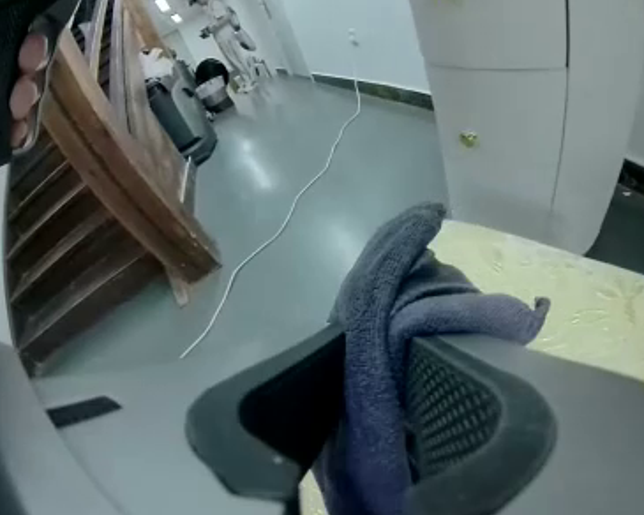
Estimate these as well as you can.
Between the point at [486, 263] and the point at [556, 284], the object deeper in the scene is the point at [486, 263].
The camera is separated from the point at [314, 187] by 114 cm.
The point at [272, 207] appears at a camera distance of 117 cm.
